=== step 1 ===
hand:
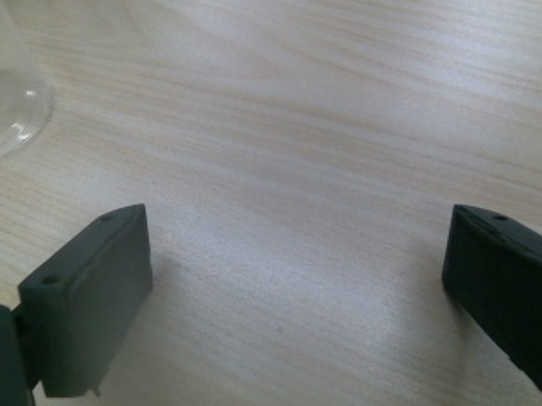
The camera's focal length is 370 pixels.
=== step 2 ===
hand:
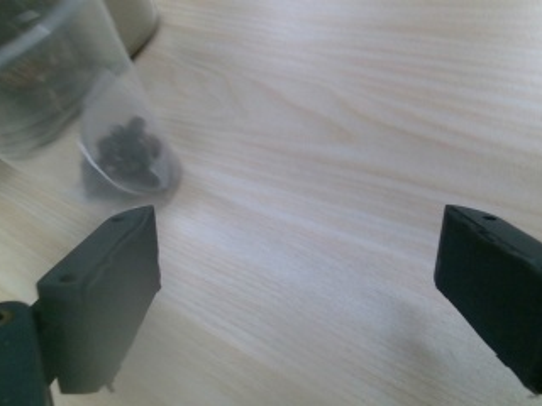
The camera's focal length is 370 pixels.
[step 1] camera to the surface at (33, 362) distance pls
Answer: About 5.9 centimeters from the camera.
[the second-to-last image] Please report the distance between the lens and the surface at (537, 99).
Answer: Estimated at 14.8 centimeters.
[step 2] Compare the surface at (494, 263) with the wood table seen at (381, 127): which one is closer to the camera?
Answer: The surface at (494, 263).
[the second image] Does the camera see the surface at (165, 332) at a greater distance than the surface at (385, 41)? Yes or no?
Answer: no
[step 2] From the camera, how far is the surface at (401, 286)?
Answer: 14.7 centimeters from the camera.
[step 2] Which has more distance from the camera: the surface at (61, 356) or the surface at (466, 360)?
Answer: Looks like the surface at (466, 360).
